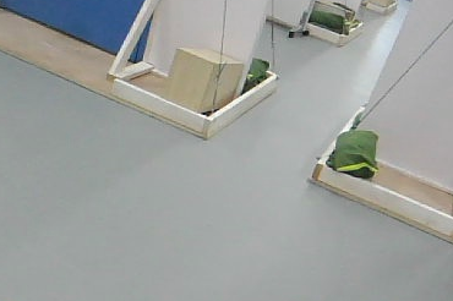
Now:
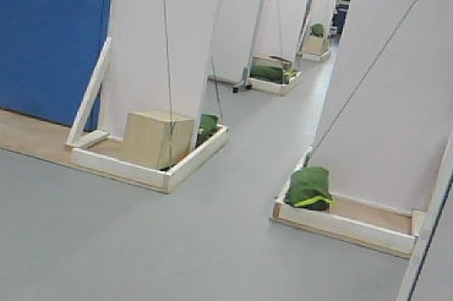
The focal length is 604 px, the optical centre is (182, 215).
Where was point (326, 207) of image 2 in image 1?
[370, 175]
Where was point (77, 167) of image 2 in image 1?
[117, 99]
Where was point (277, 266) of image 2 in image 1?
[309, 231]
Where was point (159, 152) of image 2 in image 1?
[204, 94]
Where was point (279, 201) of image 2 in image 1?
[321, 162]
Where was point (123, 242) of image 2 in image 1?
[154, 186]
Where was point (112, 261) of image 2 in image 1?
[140, 204]
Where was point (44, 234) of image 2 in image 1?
[75, 166]
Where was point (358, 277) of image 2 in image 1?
[392, 254]
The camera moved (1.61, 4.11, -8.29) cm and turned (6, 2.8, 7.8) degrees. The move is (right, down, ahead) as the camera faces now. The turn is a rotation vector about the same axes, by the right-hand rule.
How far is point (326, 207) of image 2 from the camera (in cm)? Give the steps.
In image 1: (370, 175)
Lens distortion: small
Corrected for the turn = (370, 175) rotated by (-6, -2.8, -7.8) degrees = (335, 216)
Disparity in x = 335 - 326 = 9 px, too small to triangulate
Estimated depth ≈ 269.6 cm
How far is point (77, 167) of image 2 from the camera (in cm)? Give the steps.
In image 1: (117, 99)
Lens distortion: small
Corrected for the turn = (117, 99) rotated by (-6, -2.8, -7.8) degrees = (77, 175)
Disparity in y = 175 - 167 = 8 px, too small to triangulate
Estimated depth ≈ 290.5 cm
